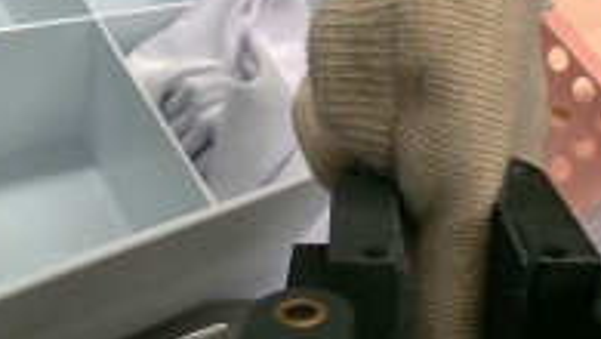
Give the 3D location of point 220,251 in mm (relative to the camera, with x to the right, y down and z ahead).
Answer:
(-20, 21, 173)

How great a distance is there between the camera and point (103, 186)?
225 millimetres

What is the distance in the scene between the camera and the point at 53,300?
0.458 ft

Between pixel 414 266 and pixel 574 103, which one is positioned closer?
pixel 414 266

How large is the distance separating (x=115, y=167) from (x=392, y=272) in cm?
15.4

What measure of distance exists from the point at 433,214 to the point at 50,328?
0.102 m

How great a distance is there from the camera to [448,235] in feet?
0.290

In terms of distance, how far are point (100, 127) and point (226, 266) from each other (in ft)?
0.208

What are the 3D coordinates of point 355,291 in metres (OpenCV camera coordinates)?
(0.007, 0.014, 0.077)

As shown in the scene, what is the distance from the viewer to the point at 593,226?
30.0 cm

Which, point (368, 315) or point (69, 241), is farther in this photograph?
point (69, 241)

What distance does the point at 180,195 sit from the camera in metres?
0.183

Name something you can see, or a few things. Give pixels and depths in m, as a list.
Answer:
- folded beige sock (439, 90): 0.083 m
- white sock (226, 63): 0.195 m

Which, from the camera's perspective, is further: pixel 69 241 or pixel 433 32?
pixel 69 241

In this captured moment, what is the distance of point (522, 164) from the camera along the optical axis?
9.6cm

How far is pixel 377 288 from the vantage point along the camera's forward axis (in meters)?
0.076

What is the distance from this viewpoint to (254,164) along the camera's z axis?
0.177m

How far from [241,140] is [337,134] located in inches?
3.09
